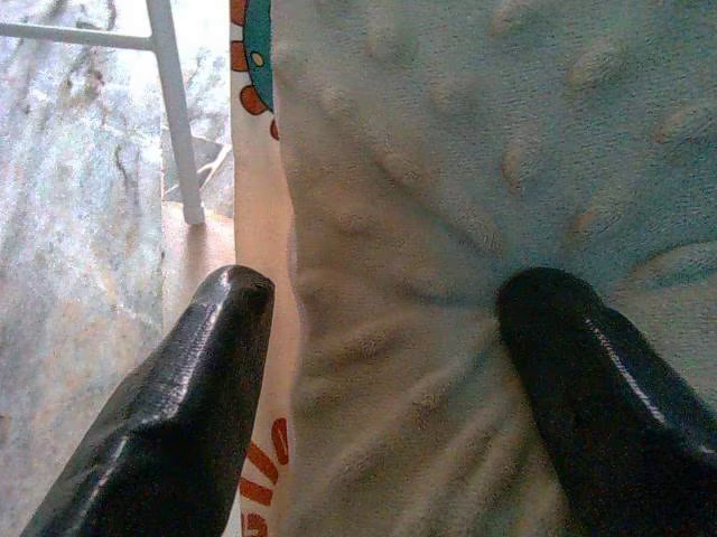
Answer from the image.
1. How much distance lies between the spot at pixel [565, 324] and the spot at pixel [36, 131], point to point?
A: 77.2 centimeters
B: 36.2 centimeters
A
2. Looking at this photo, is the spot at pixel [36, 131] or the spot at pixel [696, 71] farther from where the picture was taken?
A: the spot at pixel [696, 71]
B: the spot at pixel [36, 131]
B
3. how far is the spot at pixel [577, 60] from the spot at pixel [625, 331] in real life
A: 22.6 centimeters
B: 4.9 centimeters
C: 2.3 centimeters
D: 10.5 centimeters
B
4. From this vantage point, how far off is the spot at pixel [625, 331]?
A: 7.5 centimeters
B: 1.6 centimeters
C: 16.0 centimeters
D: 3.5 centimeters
A
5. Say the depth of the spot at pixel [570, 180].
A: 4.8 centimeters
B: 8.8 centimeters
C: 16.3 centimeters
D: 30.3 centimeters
B
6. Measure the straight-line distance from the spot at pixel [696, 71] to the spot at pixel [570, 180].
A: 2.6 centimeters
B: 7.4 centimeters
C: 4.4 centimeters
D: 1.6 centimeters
A
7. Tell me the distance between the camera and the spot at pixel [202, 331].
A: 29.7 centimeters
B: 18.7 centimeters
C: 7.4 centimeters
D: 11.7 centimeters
C
